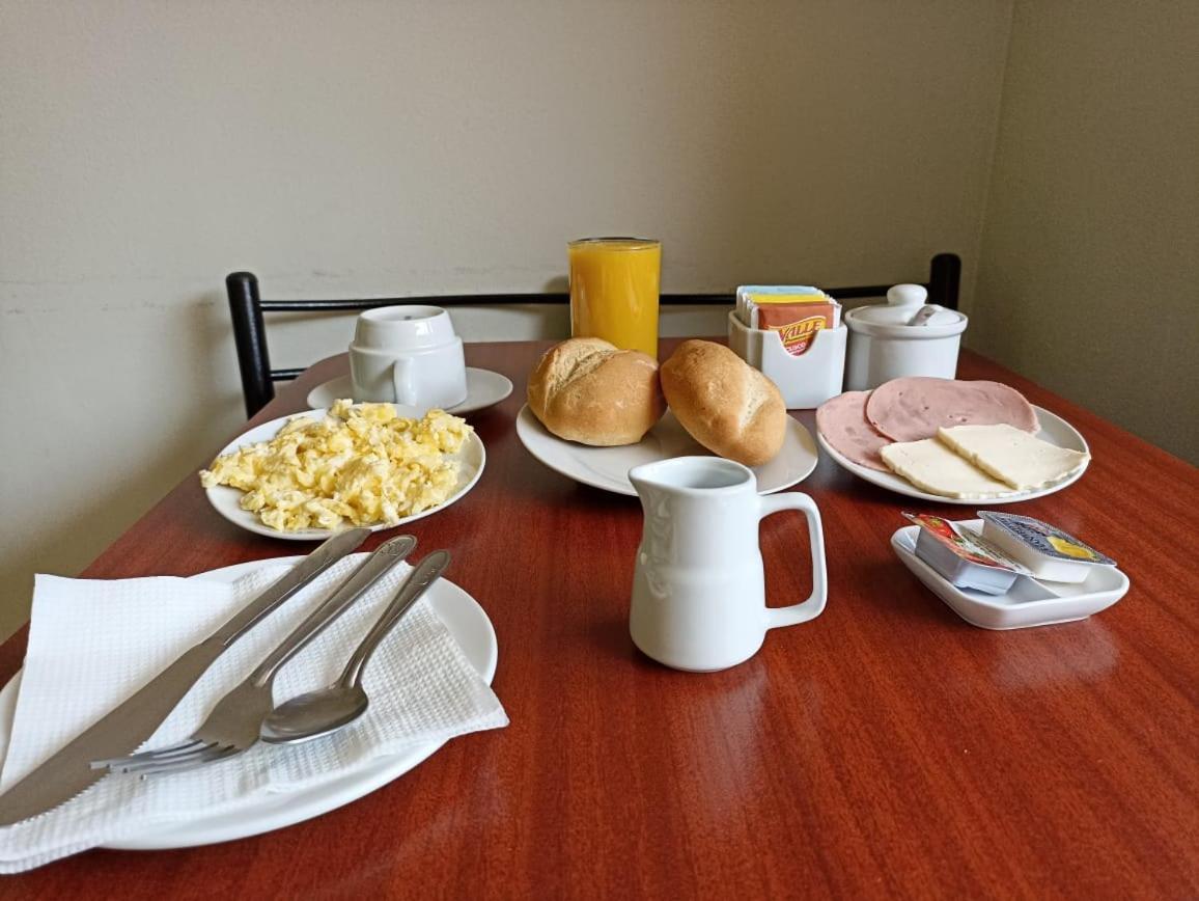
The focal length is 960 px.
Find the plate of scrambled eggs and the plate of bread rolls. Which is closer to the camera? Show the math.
Plate of scrambled eggs: pixel (342, 470), depth ≈ 54.7 cm
Plate of bread rolls: pixel (659, 413), depth ≈ 61.7 cm
Compare the depths: 54.7 < 61.7
Answer: plate of scrambled eggs
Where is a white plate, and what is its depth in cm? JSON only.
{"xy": [656, 449], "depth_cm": 60.7}
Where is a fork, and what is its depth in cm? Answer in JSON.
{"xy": [259, 684], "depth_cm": 37.3}
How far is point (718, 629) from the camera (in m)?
0.396
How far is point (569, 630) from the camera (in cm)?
43.7
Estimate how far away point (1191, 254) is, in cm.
73.3
